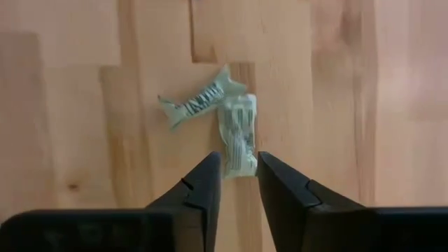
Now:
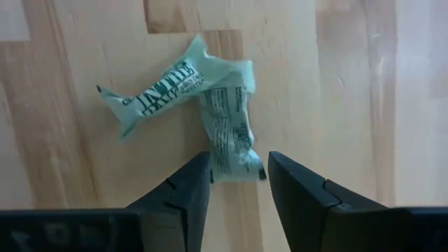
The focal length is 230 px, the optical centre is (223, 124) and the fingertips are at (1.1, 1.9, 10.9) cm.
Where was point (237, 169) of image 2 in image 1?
[245, 166]
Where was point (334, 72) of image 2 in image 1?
[325, 98]
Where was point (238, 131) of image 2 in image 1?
[246, 139]
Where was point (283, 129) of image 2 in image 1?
[282, 137]
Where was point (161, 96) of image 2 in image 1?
[199, 105]
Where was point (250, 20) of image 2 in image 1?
[262, 57]
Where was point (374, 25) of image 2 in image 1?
[359, 64]
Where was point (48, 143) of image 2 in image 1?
[123, 130]
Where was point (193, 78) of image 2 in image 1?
[220, 95]
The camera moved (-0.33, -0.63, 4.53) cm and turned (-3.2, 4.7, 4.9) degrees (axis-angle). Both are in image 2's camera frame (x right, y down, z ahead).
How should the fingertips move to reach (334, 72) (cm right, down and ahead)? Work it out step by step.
Same point in image 1: (325, 98)
Lens distortion: small
Without the rotation = (325, 98) rotated by (3.2, -4.7, -4.9) degrees = (301, 78)
Parallax in x = 301 - 334 = -33 px
Pixels from centre = 301 - 223 = 78 px
Depth = (focal length × move right - pixels from centre × move ahead) / parallax = (230 × (-0.33) - 78 × 4.53) / (-33) = (-75.9 - 353.34) / (-33) = -429.24 / (-33) = 13.0 cm
Right of the camera = (x - centre x) × depth / focal length = (334 - 223) × 13.0 / 230 = 6.3 cm
Down from the camera = (y - centre y) × depth / focal length = (72 - 124) × 13.0 / 230 = -2.9 cm
Offset = (right, down, depth) - fingertips = (6.3, -2.9, 13.0) - (1.1, 1.9, 10.9) = (5.2, -4.8, 2.1) cm
Between the fingers? no
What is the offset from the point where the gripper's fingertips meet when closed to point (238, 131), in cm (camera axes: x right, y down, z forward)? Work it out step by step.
Same point in image 1: (246, 139)
Lens distortion: small, but there's too little parallax to triangulate reliably
Depth by eye ≈ 10.2 cm
Right of the camera = (x - centre x) × depth / focal length = (238 - 223) × 10.2 / 230 = 0.7 cm
Down from the camera = (y - centre y) × depth / focal length = (131 - 124) × 10.2 / 230 = 0.3 cm
Offset = (right, down, depth) - fingertips = (0.7, 0.3, 10.2) - (1.1, 1.9, 10.9) = (-0.4, -1.6, -0.7) cm
Between the fingers? maybe
